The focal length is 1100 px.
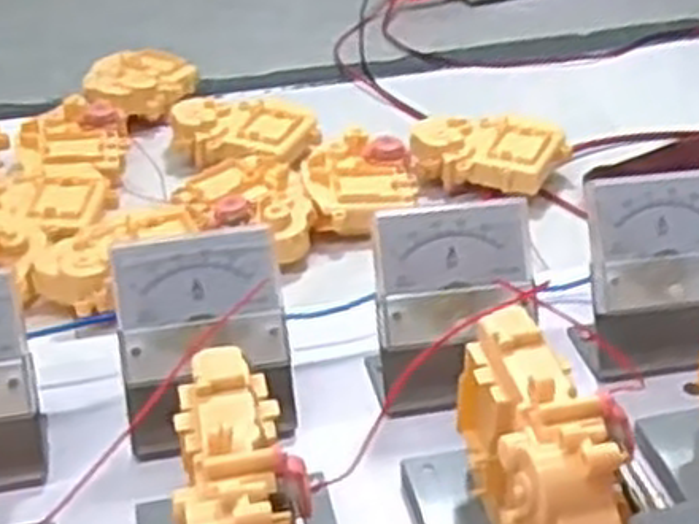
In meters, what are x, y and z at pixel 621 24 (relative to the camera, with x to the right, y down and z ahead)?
(0.243, -0.212, 0.977)

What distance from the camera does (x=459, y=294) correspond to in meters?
0.440

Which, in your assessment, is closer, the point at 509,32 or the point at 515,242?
the point at 515,242

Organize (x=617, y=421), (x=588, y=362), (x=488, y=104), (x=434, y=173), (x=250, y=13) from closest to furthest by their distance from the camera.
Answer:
(x=617, y=421) → (x=588, y=362) → (x=434, y=173) → (x=488, y=104) → (x=250, y=13)

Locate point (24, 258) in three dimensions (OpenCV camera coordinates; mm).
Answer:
(-180, -2, 614)

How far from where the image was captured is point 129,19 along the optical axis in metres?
0.998

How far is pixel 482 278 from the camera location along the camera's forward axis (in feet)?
1.450

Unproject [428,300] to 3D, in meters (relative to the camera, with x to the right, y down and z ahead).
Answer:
(0.031, 0.015, 0.439)

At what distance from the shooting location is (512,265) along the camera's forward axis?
1.458ft

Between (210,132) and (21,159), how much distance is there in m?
0.123

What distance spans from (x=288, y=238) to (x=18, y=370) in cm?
25.8

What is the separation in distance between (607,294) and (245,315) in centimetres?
15.0

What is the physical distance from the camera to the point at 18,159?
720 millimetres

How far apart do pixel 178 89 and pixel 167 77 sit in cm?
1.2

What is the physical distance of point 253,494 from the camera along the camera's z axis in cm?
30.3

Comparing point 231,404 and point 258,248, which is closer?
point 231,404

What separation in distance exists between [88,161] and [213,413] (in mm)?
413

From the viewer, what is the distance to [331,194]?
0.676 metres

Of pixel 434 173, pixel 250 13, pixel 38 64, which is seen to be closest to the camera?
pixel 434 173

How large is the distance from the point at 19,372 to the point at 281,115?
391mm

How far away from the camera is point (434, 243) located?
17.39 inches

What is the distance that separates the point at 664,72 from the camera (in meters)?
0.900

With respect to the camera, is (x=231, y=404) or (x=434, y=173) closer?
(x=231, y=404)
